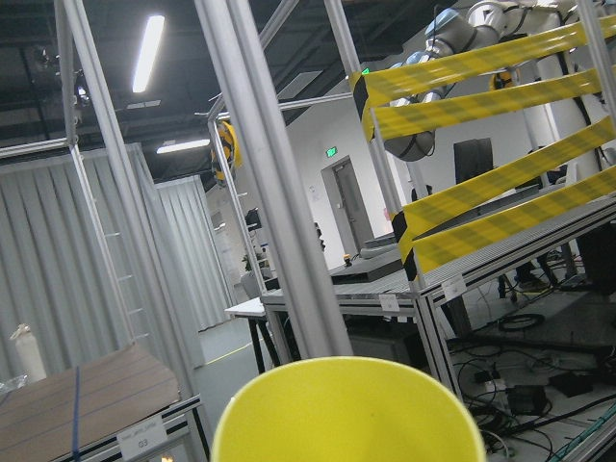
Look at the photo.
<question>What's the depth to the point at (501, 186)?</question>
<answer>Around 1.39 metres</answer>
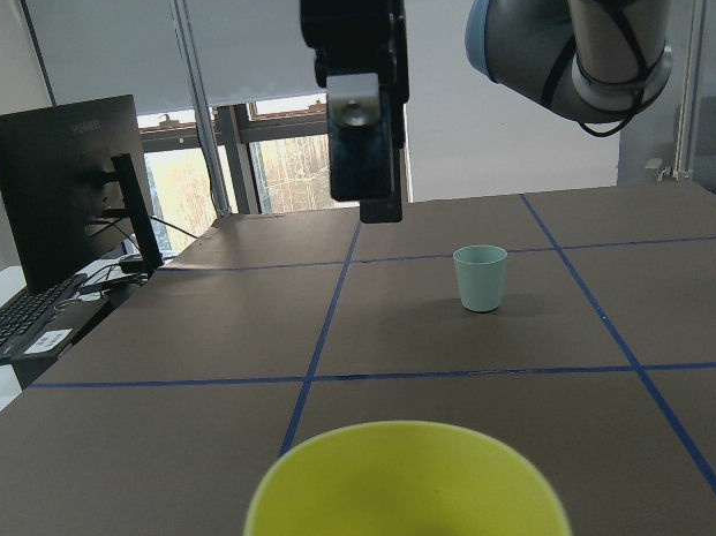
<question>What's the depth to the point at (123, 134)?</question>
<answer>Around 1.25 metres</answer>
